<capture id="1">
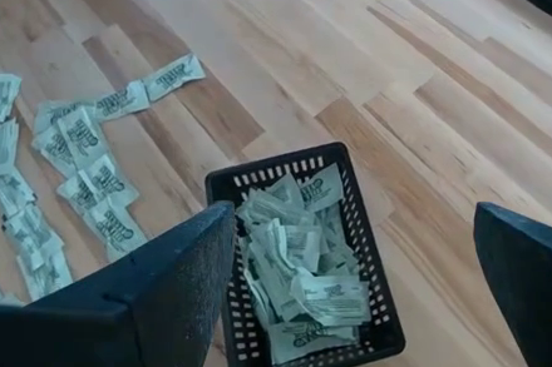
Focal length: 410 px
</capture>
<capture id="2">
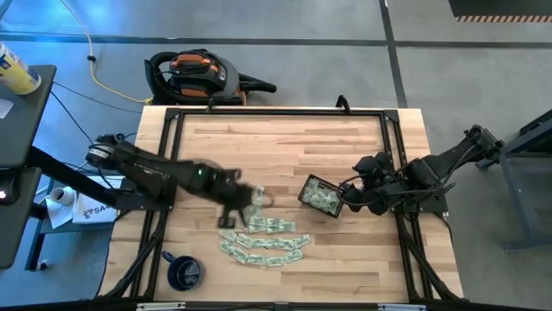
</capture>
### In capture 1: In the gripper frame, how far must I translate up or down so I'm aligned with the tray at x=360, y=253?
down 122mm

